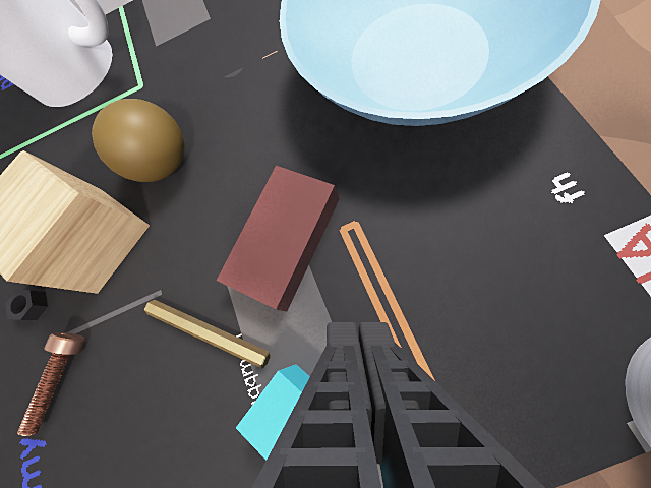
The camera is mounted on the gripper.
required lateral move for the bowl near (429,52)	right
forward fingertip travel left to the ball	73 millimetres
sensor-to-bolt distance	152 millimetres
fingertip distance (the cube near (273,409))	45 millimetres
fingertip distance (the nut)	184 millimetres
distance from fingertips to the driver bit	83 millimetres
the bolt horizontal offset from tool tip	145 millimetres left
